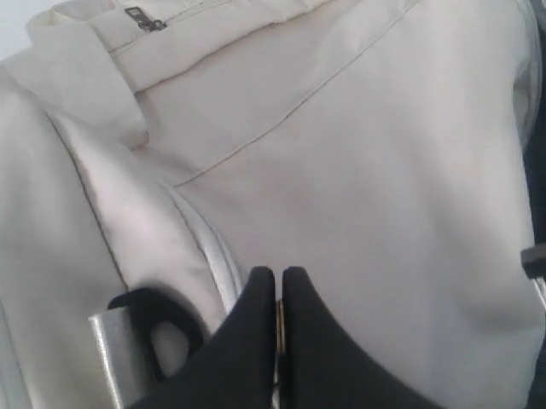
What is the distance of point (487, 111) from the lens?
268 mm

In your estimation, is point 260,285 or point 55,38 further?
point 55,38

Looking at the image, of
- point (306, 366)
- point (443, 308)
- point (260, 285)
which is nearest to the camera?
point (306, 366)

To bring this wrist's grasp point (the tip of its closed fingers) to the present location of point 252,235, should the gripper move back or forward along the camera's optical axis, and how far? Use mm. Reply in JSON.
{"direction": "forward", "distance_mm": 116}

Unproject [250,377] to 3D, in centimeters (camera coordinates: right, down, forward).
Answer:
(-0.3, 3.0, 6.7)

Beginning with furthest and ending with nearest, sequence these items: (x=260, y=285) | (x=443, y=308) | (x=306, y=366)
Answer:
(x=443, y=308), (x=260, y=285), (x=306, y=366)

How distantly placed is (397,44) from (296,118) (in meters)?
0.100

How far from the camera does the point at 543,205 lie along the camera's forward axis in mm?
275

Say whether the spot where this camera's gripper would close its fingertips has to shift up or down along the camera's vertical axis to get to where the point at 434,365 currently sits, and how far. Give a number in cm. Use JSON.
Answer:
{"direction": "down", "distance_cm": 6.7}

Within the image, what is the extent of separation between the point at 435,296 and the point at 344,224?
0.068 meters

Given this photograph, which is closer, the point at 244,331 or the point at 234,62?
the point at 244,331

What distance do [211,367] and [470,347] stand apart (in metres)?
0.221

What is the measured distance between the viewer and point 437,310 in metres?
0.246

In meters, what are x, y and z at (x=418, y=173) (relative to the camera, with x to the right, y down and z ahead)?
(0.096, -0.008, 0.275)

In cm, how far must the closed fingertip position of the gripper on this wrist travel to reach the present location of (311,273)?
11.7

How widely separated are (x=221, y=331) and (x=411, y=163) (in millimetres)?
223

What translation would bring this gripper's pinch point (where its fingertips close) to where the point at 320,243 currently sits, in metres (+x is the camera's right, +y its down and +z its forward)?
(0.027, 0.002, 0.123)

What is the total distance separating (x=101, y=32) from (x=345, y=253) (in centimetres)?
21.4

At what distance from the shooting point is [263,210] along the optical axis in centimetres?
24.3

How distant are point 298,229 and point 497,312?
4.93 inches

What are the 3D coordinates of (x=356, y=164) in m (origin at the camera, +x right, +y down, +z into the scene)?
(0.054, -0.014, 0.269)

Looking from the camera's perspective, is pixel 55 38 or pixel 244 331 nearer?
pixel 244 331

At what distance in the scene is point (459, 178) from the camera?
0.269 meters

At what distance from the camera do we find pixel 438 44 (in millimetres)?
295

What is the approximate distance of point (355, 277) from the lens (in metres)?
0.239

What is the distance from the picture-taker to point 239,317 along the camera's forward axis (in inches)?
3.45

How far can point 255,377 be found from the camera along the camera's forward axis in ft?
0.220
